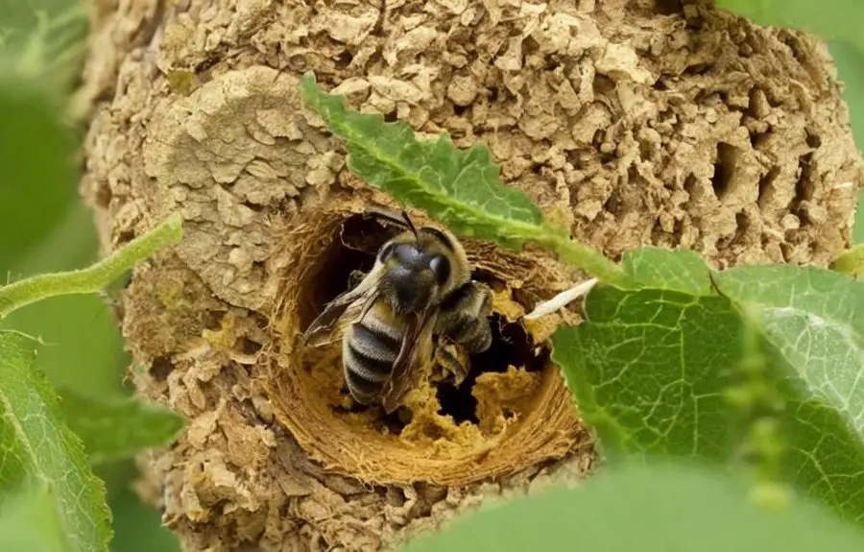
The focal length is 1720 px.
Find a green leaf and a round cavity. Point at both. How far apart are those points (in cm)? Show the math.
Green leaf: at (448, 183), depth ≈ 10.1 cm
Round cavity: at (440, 403), depth ≈ 13.0 cm
Gap in the image plane ≈ 1.5 cm
Depth gap = 13.0 − 10.1 = 2.9 cm
Total distance = √(gap in the image plane² + depth gap²) = √(1.5² + 2.9²) = 3.3 cm
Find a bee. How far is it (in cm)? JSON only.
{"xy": [405, 314], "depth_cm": 12.1}
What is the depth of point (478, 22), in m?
0.113
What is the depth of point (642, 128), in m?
0.112
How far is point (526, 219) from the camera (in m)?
0.099
